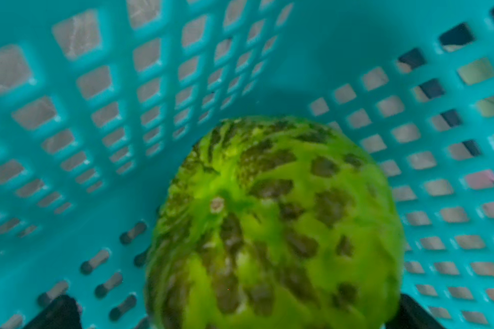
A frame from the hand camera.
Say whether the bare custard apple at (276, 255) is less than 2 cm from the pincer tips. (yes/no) no
